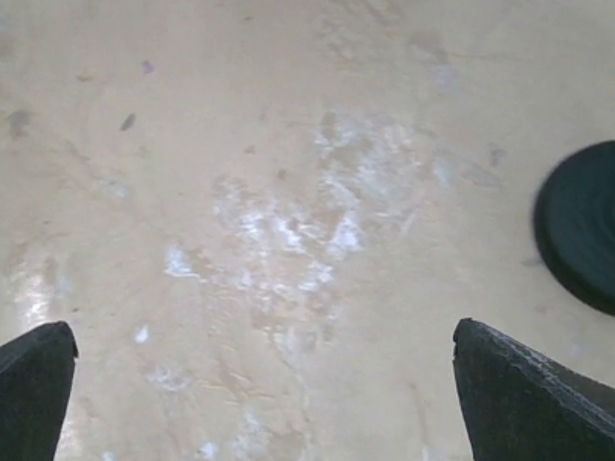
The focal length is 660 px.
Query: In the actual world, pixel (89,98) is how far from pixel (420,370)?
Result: 285 millimetres
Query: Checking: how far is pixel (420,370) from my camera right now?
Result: 359 millimetres
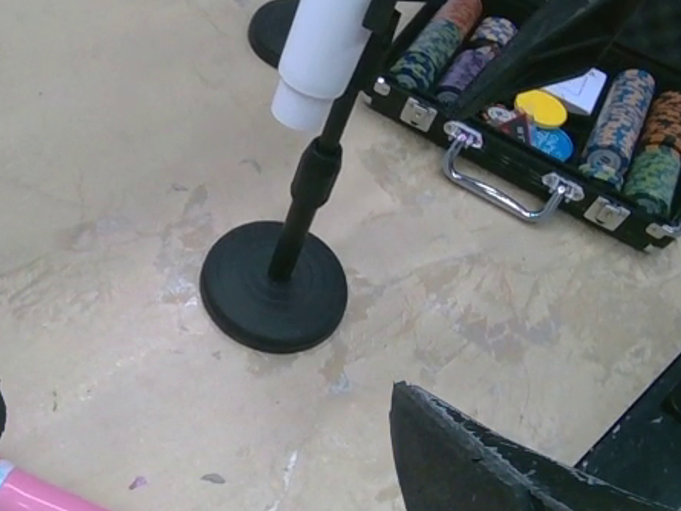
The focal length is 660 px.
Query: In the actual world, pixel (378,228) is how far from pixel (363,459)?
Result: 200 millimetres
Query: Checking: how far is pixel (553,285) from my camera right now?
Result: 576 millimetres
